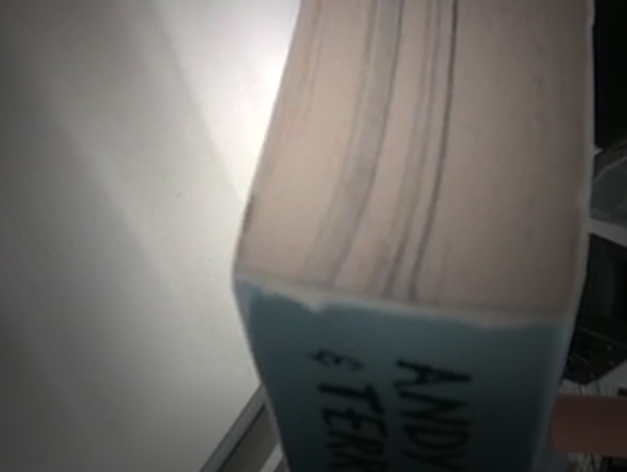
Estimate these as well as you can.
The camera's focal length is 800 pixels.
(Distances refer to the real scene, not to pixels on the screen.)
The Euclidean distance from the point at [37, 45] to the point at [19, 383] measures 113 millimetres.
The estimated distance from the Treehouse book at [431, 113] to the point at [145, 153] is 284 millimetres.
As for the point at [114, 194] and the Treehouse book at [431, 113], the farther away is the point at [114, 194].
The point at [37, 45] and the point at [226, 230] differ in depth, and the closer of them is the point at [37, 45].
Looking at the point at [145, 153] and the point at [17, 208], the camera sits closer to the point at [17, 208].
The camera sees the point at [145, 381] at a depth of 324 millimetres.
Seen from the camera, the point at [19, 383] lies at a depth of 274 millimetres.
